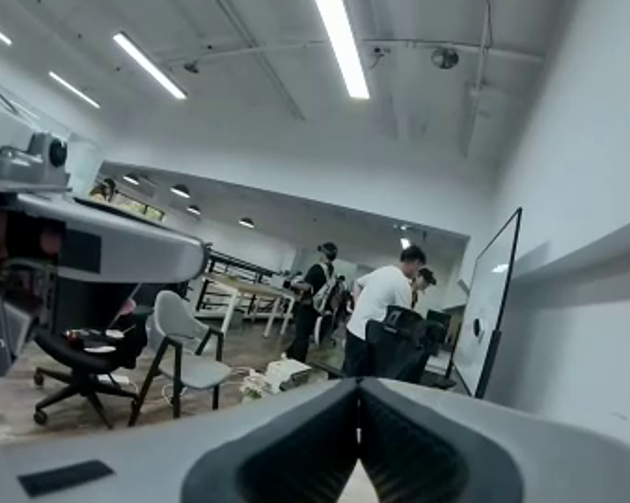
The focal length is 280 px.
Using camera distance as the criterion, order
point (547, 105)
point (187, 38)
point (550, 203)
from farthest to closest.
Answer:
point (187, 38) → point (547, 105) → point (550, 203)

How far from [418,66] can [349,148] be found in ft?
5.640

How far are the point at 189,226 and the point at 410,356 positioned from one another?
6979 millimetres

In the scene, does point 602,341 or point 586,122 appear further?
point 586,122

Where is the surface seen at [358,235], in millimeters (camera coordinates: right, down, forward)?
(891, -325, 5660)

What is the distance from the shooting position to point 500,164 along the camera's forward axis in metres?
2.684

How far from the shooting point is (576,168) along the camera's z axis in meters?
0.803

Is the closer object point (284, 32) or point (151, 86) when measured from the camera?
point (284, 32)

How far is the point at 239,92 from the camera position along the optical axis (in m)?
4.334

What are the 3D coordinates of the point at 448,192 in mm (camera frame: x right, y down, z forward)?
(1637, -730, 3160)

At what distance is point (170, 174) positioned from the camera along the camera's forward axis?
18.196ft

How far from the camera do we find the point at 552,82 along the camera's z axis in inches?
45.19

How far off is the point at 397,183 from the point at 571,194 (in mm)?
2718

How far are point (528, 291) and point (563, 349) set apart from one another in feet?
2.337

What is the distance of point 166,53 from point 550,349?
594.6 centimetres

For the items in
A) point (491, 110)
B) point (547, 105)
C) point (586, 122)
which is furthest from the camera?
point (491, 110)

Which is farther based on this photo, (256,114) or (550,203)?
(256,114)

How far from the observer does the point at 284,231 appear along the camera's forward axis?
19.519 ft

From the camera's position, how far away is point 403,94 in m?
2.586

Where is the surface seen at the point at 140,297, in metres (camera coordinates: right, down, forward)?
(-1.101, 0.289, 1.650)

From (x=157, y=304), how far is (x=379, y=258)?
14.866 ft

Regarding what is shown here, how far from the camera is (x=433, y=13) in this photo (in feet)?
5.518

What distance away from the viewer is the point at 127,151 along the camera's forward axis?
20.437 ft
